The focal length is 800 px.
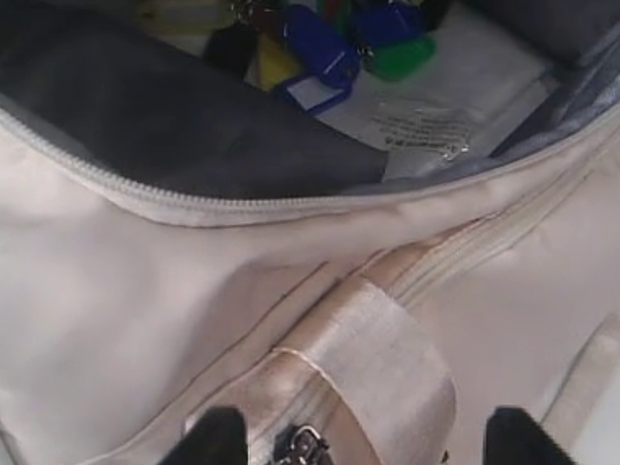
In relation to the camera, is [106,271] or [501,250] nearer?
[106,271]

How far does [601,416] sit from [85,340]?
0.304m

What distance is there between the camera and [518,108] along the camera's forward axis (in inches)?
15.52

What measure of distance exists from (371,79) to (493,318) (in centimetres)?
16.4

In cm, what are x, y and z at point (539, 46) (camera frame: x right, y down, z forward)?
(12.2, -9.9, 42.6)

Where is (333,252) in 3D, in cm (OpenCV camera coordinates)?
(0.6, 0.5, 20.7)

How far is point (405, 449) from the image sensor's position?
0.202 metres

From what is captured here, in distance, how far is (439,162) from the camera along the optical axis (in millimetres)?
362

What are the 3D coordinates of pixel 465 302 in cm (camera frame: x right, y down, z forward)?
(5.0, 2.2, 25.4)

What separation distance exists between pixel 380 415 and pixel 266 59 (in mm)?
224

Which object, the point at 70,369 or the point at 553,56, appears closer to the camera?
the point at 70,369

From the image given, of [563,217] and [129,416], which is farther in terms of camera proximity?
[563,217]

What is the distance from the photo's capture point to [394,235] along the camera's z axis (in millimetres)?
218

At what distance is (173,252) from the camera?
183mm

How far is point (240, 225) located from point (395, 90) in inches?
8.62

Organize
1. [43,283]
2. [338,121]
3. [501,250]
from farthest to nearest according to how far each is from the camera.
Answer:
1. [338,121]
2. [501,250]
3. [43,283]

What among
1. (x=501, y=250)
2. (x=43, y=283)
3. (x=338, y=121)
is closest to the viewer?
(x=43, y=283)

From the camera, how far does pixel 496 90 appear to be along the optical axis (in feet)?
1.316

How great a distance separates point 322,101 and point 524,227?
0.451 feet

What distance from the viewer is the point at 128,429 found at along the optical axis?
18.8cm

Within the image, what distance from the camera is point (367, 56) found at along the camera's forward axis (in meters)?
0.390

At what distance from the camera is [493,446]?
10.7cm

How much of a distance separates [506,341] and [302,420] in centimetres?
11.0
